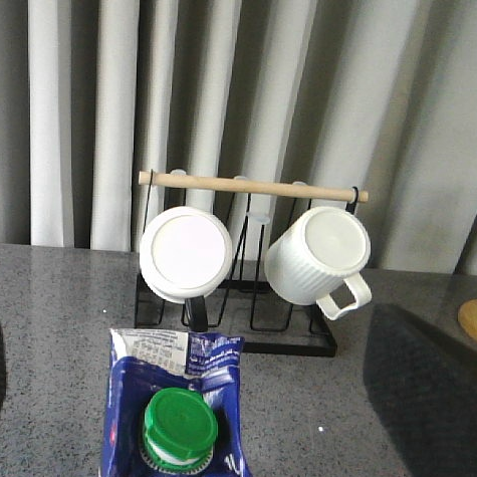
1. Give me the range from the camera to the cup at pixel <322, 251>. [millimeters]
472 mm or so.
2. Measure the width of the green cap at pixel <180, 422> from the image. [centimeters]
I'd estimate 3.0 cm.
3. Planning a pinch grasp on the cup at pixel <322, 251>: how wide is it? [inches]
Maybe 3.9 in.
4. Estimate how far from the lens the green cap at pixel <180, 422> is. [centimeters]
Somewhere near 20.0 cm.
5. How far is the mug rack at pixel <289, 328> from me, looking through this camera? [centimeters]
Close to 58.2 cm.
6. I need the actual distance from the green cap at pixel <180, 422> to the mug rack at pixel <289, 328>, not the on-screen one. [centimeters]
Straight line: 40.2 cm.
